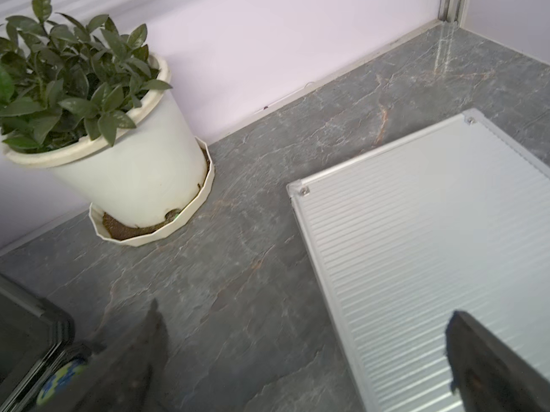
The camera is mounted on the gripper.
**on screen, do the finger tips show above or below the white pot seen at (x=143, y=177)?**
The finger tips appear below the white pot seen at (x=143, y=177) in the photo.

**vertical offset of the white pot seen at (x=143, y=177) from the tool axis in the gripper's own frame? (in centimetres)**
The TCP, moving up or down in the gripper's frame to center on the white pot seen at (x=143, y=177), needs to go 5.6 centimetres down.

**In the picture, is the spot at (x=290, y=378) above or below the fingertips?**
In the picture, the spot at (x=290, y=378) is below the fingertips.

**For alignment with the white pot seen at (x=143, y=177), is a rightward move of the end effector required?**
no

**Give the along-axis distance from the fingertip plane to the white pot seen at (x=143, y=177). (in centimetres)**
In the gripper's forward direction, the gap from the tips to the white pot seen at (x=143, y=177) measures 20.2 centimetres.

